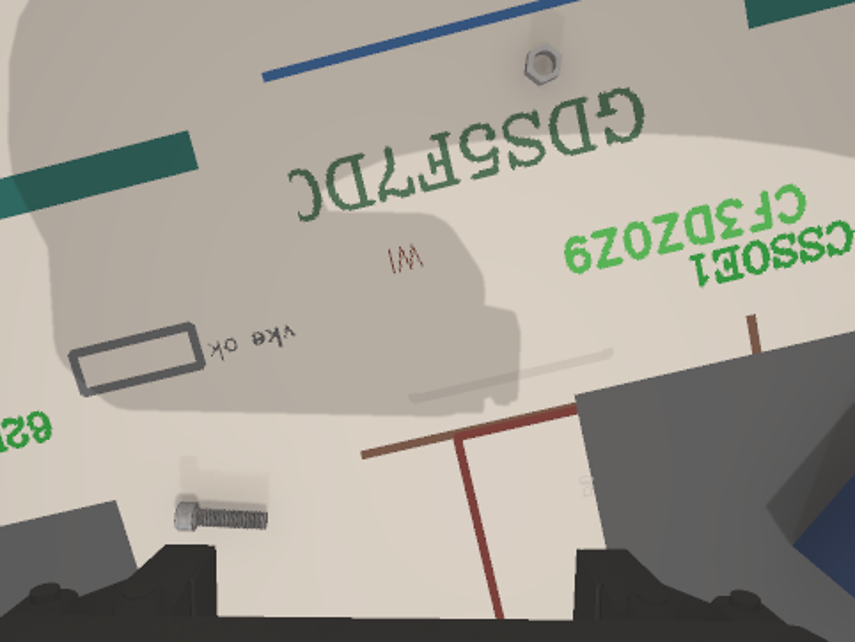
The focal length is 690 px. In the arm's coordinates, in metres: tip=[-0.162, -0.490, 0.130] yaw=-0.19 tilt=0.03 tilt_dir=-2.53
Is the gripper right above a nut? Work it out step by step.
Nut: pixel (554, 59)
Going straight down, the gripper lands at: (402, 450)
Offset right in the picture ≈ 0.042 m
Offset up in the picture ≈ 0.120 m
Picture right, in the arm's axes = (cos(yaw), sin(yaw)) = (cos(-0.19), sin(-0.19)) = (0.982, -0.189)
Picture up, in the arm's axes = (-sin(yaw), cos(yaw)) = (0.189, 0.982)
Move = offset right · picture right + offset up · picture up = 0.042 · (0.982, -0.189) + 0.120 · (0.189, 0.982) = (0.064, 0.110) m
Goal = tip + move = (-0.162, -0.490) + (0.064, 0.110) = (-0.098, -0.380) m
Distance to move = √(0.064² + 0.110²) = 0.127 m
Lined up (within 0.02 m)? 0.127 ≥ 0.02, so no
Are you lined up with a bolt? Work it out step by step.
Bolt: pixel (217, 518)
Going straight down, the gripper lands at: (402, 450)
Offset right in the picture ≈ -0.059 m
Offset up in the picture ≈ -0.022 m
Picture right, in the arm's axes = (cos(yaw), sin(yaw)) = (cos(-0.19), sin(-0.19)) = (0.982, -0.189)
Picture up, in the arm's axes = (-sin(yaw), cos(yaw)) = (0.189, 0.982)
Move = offset right · picture right + offset up · picture up = -0.059 · (0.982, -0.189) + (-0.022) · (0.189, 0.982) = (-0.062, -0.010) m
Goal = tip + move = (-0.162, -0.490) + (-0.062, -0.010) = (-0.224, -0.500) m
Distance to move = √((-0.062)² + (-0.010)²) = 0.063 m
Lined up (within 0.02 m)? 0.063 ≥ 0.02, so no
